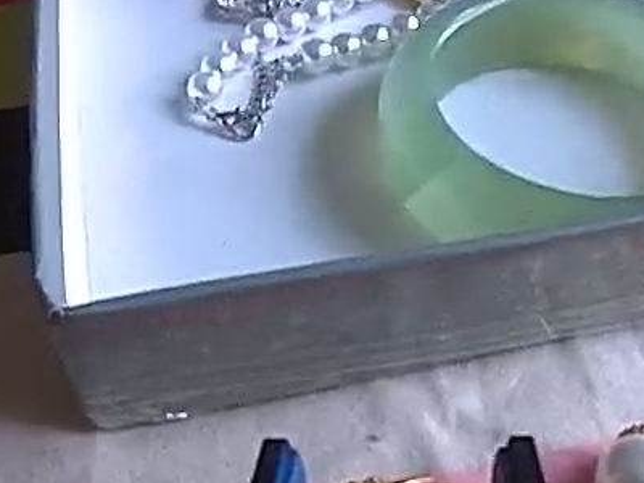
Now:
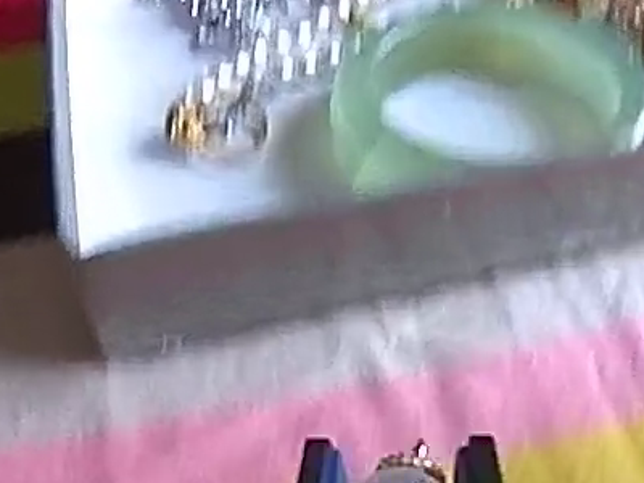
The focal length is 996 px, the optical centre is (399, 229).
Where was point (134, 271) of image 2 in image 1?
[131, 324]
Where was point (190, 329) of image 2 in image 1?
[200, 398]
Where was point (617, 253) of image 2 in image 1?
out of view
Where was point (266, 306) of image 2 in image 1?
[296, 374]
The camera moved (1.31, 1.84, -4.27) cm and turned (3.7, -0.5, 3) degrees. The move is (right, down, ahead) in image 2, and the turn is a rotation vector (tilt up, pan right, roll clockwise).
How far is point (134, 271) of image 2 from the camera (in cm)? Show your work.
Same point in image 1: (131, 324)
Lens distortion: too large to triangulate
Depth ≈ 18.0 cm
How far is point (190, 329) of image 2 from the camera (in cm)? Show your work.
Same point in image 1: (200, 398)
Lens distortion: small
Corrected for the turn = (200, 398) rotated by (-3.7, 0.5, -3) degrees = (217, 475)
Parallax in y = 475 - 329 = 146 px
Pixels from centre = 475 - 229 = 246 px
Depth = (focal length · move down - pixels from centre · move ahead) / parallax = (996 · 1.84 - 246 · (-4.27)) / 146 = (1832.64 - (-1050.42)) / 146 = 2883.06 / 146 = 19.7 cm
